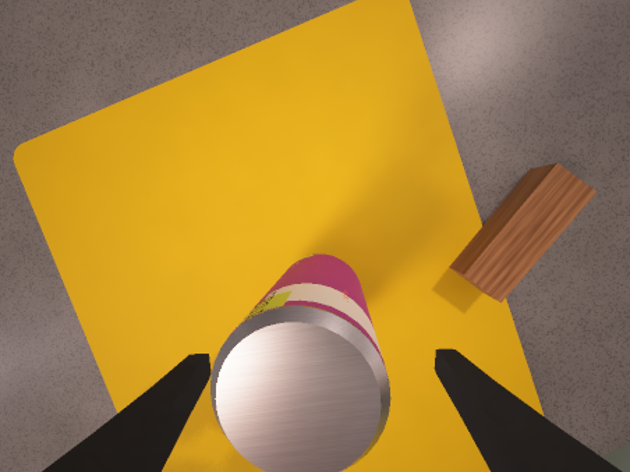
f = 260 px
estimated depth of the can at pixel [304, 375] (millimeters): 90
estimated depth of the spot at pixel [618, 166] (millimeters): 185
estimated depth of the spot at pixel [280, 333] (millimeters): 89
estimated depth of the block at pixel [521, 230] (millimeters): 170
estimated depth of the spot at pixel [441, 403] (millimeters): 211
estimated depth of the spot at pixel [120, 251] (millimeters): 225
